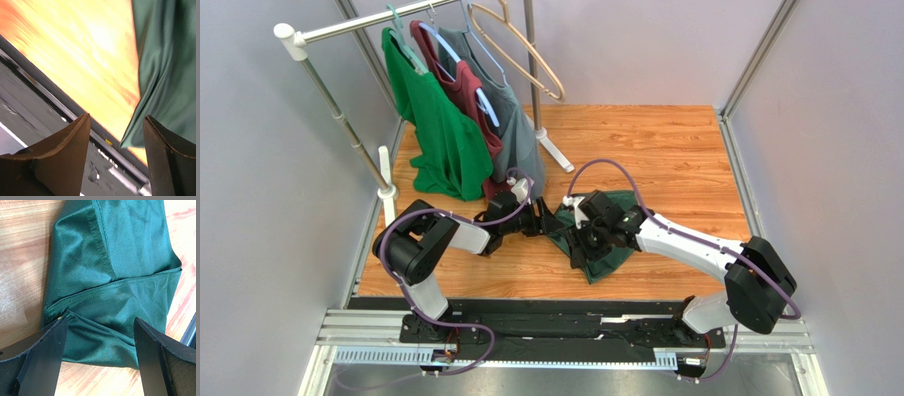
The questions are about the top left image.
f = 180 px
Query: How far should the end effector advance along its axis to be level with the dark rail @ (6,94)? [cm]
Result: 10.6cm from the fingertips.
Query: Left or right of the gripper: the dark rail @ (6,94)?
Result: From what I can see, left.
